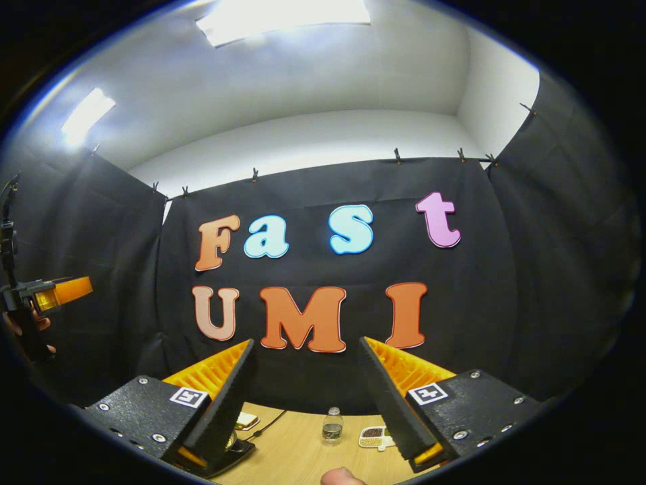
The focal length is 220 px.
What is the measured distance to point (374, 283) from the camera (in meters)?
0.612

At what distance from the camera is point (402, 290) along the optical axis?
58.0 centimetres

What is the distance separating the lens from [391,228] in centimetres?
64.6

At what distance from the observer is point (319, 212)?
2.351 ft

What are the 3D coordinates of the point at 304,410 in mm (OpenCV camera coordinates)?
(-47, 665, 534)

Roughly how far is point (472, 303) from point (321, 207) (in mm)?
603

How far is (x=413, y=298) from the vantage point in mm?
567

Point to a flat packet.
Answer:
(373, 437)

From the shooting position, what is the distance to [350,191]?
0.716 meters

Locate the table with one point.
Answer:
(296, 452)

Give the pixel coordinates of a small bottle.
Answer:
(332,426)

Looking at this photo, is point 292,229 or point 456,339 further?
point 292,229

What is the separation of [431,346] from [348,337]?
264mm

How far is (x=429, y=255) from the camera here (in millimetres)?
600

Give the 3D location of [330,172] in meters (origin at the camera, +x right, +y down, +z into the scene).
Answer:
(0.032, -0.294, 0.757)

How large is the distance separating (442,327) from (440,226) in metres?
0.350

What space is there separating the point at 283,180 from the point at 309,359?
726mm

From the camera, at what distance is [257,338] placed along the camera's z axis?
0.635 metres
